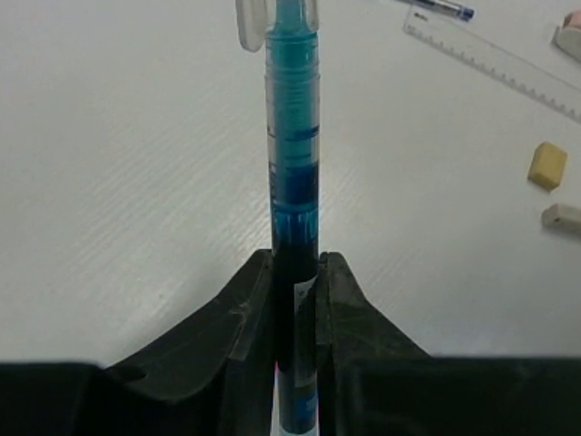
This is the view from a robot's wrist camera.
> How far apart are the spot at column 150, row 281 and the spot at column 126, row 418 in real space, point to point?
Approximately 30.7 cm.
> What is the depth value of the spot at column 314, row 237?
It's about 12.1 cm away.
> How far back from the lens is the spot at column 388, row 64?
45.1 cm from the camera.
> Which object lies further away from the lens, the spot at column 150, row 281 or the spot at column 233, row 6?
The spot at column 233, row 6 is farther.
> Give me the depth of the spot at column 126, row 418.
4.6 cm.
